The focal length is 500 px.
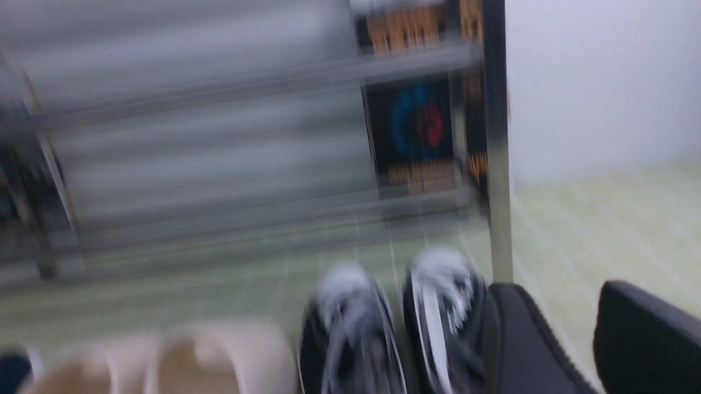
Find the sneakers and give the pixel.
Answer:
(350,339)

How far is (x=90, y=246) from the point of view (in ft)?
2.488

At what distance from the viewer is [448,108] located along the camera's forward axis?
0.713 meters

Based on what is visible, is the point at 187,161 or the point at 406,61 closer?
the point at 406,61

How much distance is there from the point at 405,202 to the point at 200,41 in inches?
15.04

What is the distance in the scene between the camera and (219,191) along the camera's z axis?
83.4 cm

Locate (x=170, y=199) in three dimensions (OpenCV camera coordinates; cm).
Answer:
(-31.9, -1.1, 83.6)

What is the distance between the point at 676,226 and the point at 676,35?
30.8 cm

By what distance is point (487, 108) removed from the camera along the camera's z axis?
19.58 inches

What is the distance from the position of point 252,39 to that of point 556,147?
50.5cm

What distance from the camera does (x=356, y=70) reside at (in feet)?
1.927

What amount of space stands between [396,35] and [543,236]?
34.5cm

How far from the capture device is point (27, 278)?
2.647ft

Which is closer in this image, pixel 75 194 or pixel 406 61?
pixel 406 61

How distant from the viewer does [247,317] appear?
0.626m

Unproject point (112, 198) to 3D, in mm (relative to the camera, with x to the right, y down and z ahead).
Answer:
(-411, -13, 826)

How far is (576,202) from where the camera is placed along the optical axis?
78.8 centimetres
